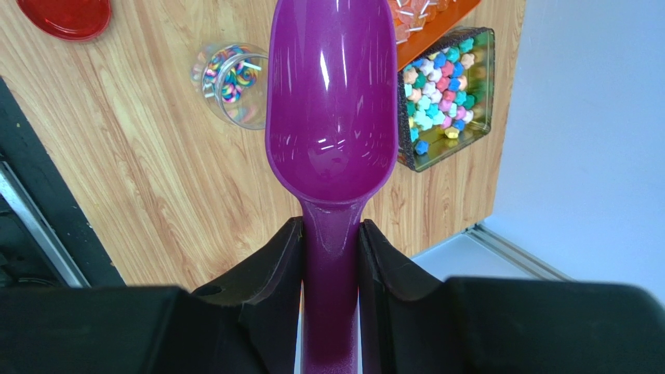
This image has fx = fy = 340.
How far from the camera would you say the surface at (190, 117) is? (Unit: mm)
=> Approximately 378 mm.
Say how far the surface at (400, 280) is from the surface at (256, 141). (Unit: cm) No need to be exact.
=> Close to 37 cm.
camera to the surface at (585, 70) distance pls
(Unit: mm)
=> Roughly 514 mm from the viewpoint.
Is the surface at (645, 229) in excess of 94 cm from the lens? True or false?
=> false
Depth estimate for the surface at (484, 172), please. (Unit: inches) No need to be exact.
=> Looks like 27 in.
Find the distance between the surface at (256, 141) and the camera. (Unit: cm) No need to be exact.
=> 43 cm.
